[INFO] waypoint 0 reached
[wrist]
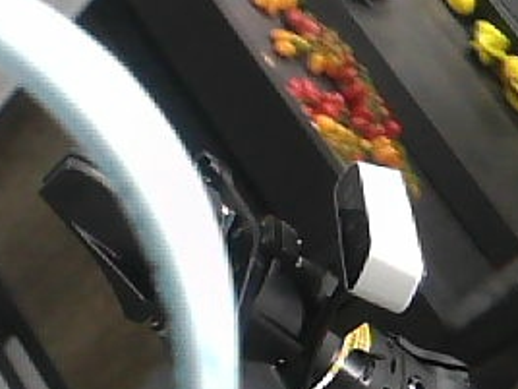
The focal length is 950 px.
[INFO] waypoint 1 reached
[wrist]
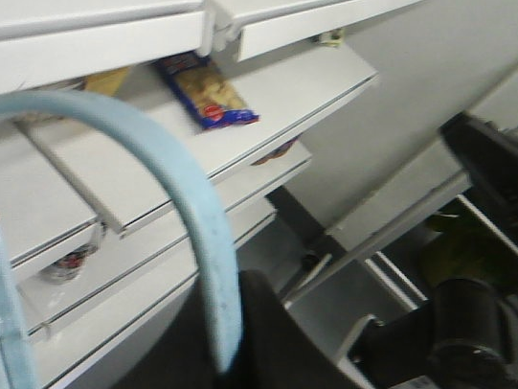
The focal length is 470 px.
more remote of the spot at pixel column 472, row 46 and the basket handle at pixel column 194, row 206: spot at pixel column 472, row 46
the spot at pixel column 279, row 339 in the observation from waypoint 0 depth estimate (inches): 17
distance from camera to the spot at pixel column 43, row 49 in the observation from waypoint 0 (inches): 4
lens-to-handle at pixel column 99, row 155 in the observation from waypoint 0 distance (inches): 4
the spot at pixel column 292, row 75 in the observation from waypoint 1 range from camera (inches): 40
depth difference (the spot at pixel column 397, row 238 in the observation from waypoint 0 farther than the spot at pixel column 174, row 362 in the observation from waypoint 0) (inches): 13
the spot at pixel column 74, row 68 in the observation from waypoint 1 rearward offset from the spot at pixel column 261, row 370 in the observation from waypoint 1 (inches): 8
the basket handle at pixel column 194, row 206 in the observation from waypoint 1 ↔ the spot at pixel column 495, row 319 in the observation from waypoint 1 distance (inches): 20
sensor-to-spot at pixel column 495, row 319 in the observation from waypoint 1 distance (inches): 20
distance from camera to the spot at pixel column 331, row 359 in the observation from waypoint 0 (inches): 18
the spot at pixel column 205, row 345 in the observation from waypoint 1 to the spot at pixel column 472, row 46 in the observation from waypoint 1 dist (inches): 51
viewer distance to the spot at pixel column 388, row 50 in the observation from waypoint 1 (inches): 52
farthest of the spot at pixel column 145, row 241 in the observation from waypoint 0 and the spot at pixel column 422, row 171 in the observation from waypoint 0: spot at pixel column 422, row 171 in the observation from waypoint 0
